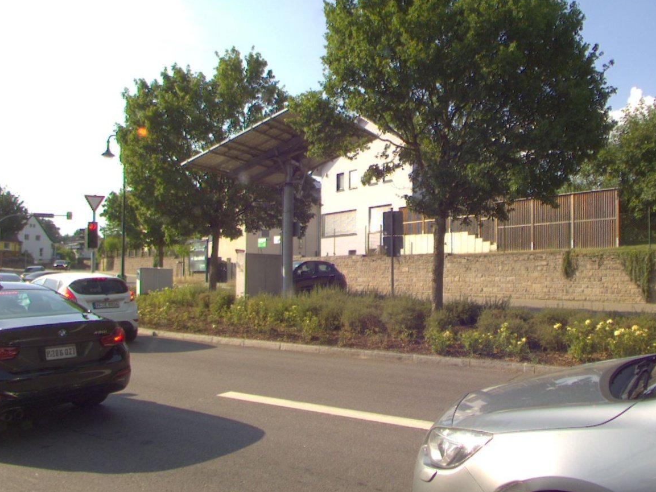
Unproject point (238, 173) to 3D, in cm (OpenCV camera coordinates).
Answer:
(-247, -193, 1580)

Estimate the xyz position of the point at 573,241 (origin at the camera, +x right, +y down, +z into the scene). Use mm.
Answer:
(11254, -208, 24880)

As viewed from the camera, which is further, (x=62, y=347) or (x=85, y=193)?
(x=85, y=193)

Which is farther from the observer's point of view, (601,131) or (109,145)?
(109,145)

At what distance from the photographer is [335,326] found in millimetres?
11503

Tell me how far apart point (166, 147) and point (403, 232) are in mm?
8357

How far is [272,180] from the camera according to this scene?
17498mm

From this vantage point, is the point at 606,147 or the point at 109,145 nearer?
the point at 606,147

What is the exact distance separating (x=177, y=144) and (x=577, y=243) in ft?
57.9

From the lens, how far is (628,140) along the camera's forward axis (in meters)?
19.6

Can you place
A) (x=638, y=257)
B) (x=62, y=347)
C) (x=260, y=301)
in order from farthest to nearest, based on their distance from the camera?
(x=638, y=257), (x=260, y=301), (x=62, y=347)

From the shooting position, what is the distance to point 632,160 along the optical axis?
19564 millimetres

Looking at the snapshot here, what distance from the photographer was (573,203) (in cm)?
2505

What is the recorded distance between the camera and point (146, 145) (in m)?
16.8

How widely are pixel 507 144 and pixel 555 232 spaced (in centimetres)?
1743

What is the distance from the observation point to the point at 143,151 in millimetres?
17625

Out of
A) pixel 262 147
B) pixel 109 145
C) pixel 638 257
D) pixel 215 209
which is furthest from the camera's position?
pixel 109 145

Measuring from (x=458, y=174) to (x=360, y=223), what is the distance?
3052cm

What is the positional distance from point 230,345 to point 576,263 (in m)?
16.5

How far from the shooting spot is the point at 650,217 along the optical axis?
20.5 meters

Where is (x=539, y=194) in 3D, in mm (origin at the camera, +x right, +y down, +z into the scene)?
(4056, -946, 10463)

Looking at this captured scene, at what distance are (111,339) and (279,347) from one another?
5.21 meters

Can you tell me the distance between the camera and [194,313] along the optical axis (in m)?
15.2
